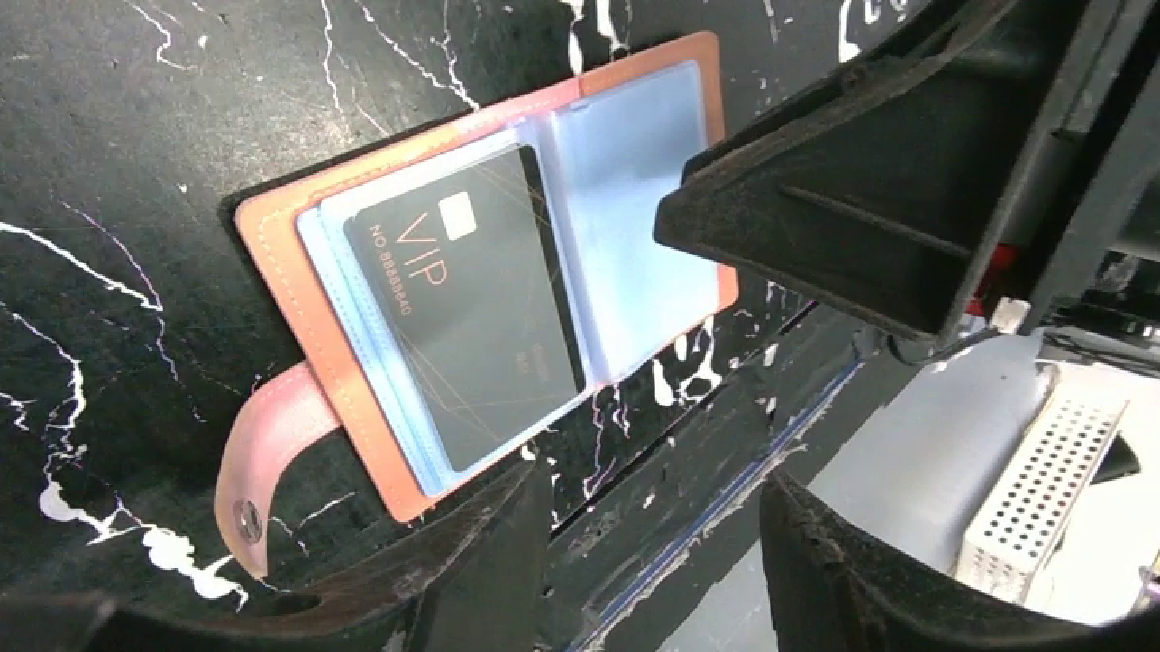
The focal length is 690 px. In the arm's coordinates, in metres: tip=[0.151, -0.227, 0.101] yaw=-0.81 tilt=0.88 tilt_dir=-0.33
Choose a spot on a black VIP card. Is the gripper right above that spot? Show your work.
Black VIP card: pixel (456, 241)
Spot straight below the gripper: (455, 360)
Offset right in the picture ~ 0.006 m
Offset up in the picture ~ 0.033 m
Picture right, in the arm's axes = (cos(yaw), sin(yaw)) = (cos(-0.81), sin(-0.81)) = (0.689, -0.724)
Picture up, in the arm's axes = (-sin(yaw), cos(yaw)) = (0.724, 0.689)
Move = offset right * picture right + offset up * picture up = 0.006 * (0.689, -0.724) + 0.033 * (0.724, 0.689) = (0.028, 0.018) m
New position = tip + move = (0.151, -0.227) + (0.028, 0.018) = (0.179, -0.209) m
Distance to move = sqrt(0.028**2 + 0.018**2) = 0.033 m
Lined up (within 0.02 m)? 0.033 >= 0.02, so no
